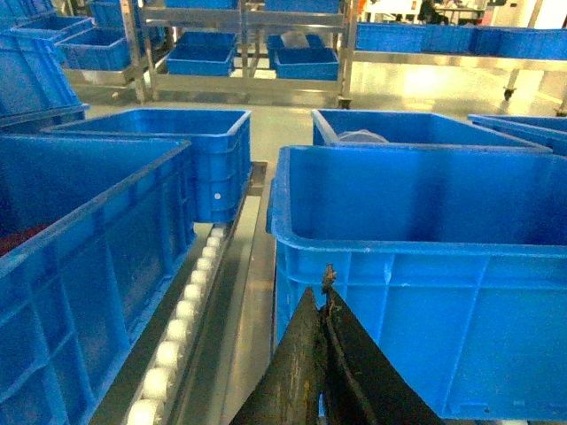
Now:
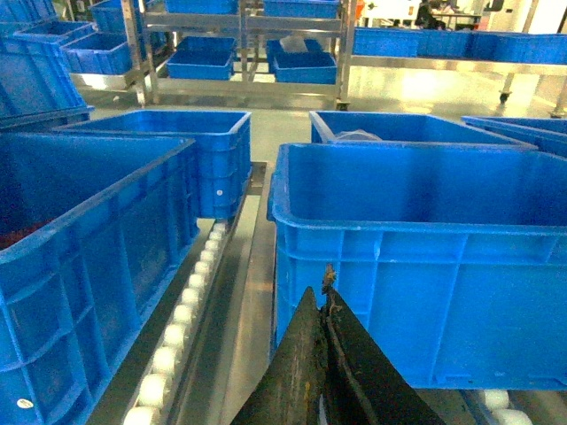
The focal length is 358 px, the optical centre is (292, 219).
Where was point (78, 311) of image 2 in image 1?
[56, 339]
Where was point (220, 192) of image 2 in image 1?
[218, 196]
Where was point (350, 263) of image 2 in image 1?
[358, 287]
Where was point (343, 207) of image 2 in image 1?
[346, 213]
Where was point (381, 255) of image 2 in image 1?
[392, 278]
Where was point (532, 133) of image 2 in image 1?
[543, 133]
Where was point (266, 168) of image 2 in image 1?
[266, 168]
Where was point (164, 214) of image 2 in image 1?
[157, 223]
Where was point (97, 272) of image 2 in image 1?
[80, 293]
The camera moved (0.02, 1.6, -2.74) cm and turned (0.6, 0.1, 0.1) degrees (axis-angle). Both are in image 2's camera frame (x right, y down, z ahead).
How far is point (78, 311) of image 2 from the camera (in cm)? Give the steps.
In image 1: (56, 339)
Lens distortion: small
Without the rotation = (56, 339) rotated by (-0.6, -0.1, -0.1) degrees = (54, 344)
Shift in y = 344 - 311 = 33 px
Pixels from centre = 344 - 219 = 125 px
Depth = (focal length * move down - pixels from centre * move ahead) / shift = (358 * 1.6 - 125 * (-2.74)) / 33 = (572.8 - (-342.5)) / 33 = 915.3 / 33 = 27.7 cm
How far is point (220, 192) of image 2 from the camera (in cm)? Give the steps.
In image 1: (218, 196)
Lens distortion: small
Without the rotation = (218, 196) rotated by (-0.6, -0.1, -0.1) degrees = (217, 200)
Shift in y = 200 - 192 = 8 px, too small to triangulate
Depth ~ 66.4 cm
